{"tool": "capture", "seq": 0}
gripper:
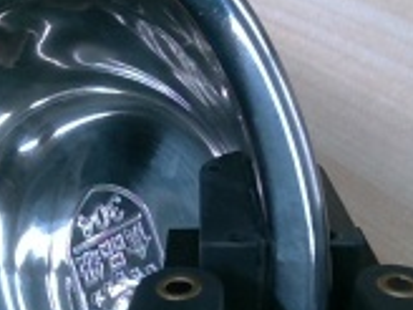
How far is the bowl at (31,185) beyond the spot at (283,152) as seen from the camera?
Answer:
~3.7in.
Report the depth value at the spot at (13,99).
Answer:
~6.7in.
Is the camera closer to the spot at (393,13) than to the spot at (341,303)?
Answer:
No.
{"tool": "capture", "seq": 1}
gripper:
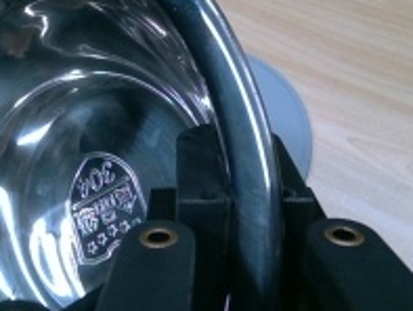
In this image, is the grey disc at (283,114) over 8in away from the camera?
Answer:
Yes.
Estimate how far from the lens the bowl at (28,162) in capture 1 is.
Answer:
~7.0in.
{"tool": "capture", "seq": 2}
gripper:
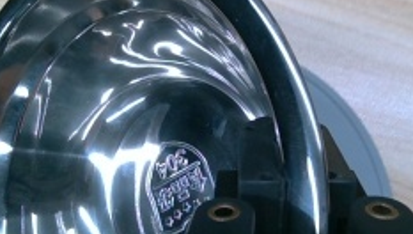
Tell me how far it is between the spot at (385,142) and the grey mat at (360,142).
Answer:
~0.4in.
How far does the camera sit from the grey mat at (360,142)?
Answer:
~6.0in.
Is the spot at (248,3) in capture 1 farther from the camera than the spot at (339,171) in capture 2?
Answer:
Yes.
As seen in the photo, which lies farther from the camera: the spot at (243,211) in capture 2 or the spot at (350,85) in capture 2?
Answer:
The spot at (350,85) in capture 2.
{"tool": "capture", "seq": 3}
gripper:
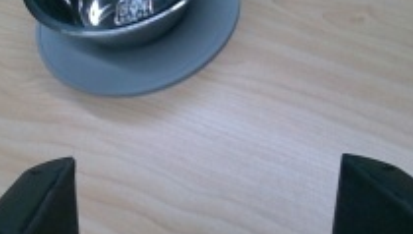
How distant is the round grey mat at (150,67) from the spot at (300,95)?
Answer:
~4.1in.
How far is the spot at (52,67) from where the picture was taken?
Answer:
~12.4in.
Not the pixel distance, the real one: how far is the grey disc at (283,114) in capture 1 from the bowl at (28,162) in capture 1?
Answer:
~7.2in.
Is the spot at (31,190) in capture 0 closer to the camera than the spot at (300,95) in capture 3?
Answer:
Yes.
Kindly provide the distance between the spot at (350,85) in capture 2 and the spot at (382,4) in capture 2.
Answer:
~1.7in.
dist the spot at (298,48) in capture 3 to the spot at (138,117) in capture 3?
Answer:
~4.7in.
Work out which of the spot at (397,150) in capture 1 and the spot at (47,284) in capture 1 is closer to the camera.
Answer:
The spot at (47,284) in capture 1.
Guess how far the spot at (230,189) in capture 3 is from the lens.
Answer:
~10.0in.
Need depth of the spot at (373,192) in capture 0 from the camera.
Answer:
~6.4in.
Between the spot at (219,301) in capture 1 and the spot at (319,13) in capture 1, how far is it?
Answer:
~12.4in.
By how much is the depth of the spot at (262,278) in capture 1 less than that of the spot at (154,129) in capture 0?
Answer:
3.2in.
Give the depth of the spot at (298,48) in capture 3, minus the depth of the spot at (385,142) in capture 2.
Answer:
5.9in.
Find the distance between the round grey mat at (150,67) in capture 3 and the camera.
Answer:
~11.9in.
